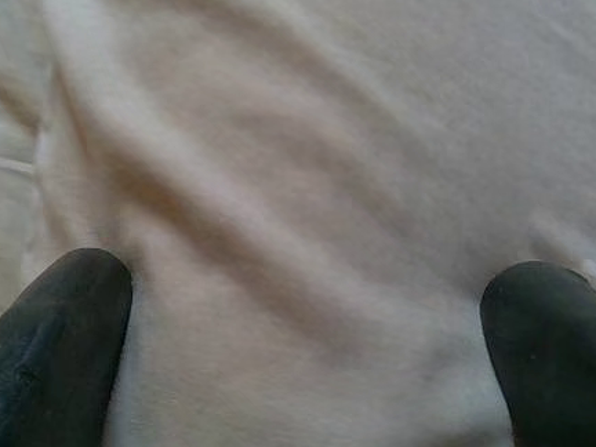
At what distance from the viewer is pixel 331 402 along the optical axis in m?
0.081

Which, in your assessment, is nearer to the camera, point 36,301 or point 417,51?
point 36,301

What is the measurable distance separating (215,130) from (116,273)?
0.098 feet

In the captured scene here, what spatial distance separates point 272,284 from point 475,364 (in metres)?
0.036

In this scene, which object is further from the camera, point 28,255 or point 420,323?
point 28,255

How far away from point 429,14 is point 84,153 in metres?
0.070

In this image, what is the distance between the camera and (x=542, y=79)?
10.6 centimetres

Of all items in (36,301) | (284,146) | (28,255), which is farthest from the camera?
(28,255)

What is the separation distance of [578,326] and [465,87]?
1.83 inches

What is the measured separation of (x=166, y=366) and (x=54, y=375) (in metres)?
0.023

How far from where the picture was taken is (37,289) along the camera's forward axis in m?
0.077

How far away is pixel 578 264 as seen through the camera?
0.335 feet

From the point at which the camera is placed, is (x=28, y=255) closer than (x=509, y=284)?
No

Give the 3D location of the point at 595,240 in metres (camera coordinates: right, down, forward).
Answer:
(0.054, 0.003, 0.104)

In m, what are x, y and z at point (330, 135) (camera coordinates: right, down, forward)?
(0.005, -0.014, 0.094)

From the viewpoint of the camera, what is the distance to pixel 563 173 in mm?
105

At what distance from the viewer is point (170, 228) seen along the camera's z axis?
94 mm

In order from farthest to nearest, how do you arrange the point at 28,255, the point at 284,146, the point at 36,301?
the point at 28,255 → the point at 284,146 → the point at 36,301

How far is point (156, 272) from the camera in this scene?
92mm

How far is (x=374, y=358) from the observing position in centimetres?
8.6

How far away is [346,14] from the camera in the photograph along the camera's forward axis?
0.099 m

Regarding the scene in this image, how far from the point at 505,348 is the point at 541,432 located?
0.015 meters

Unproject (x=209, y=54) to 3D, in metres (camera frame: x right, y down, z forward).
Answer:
(-0.016, -0.030, 0.100)
